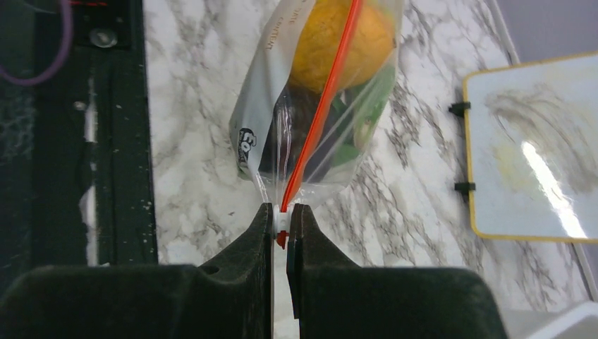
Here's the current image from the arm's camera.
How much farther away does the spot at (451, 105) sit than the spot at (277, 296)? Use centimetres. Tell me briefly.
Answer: Estimated 44.1 cm.
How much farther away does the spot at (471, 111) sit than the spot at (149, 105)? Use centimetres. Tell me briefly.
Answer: Estimated 12.5 cm.
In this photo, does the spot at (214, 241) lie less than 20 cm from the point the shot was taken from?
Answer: No
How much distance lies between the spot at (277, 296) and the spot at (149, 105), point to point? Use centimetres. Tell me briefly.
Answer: 38.9 cm
